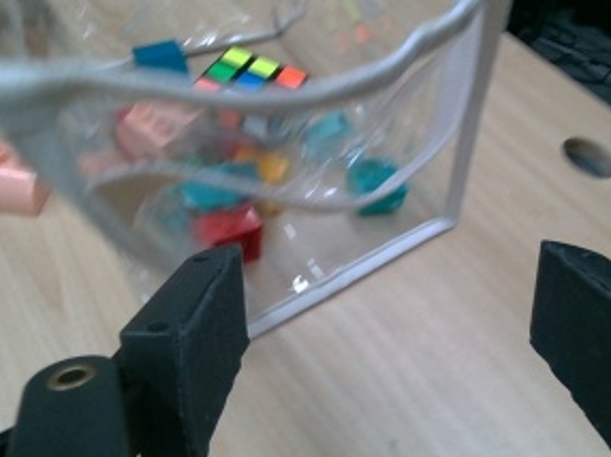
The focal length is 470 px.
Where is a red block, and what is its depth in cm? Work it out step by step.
Pixel: (231, 225)
Endpoints: (193, 233), (261, 233)
Apparent span = 261 - 193 = 68 px
Real span ≈ 3.6 cm
Depth = focal length * real span / apparent span = 470 * 3.6 / 68 = 24.9 cm
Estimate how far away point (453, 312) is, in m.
0.280
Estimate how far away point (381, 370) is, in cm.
25.1
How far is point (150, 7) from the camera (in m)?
0.409
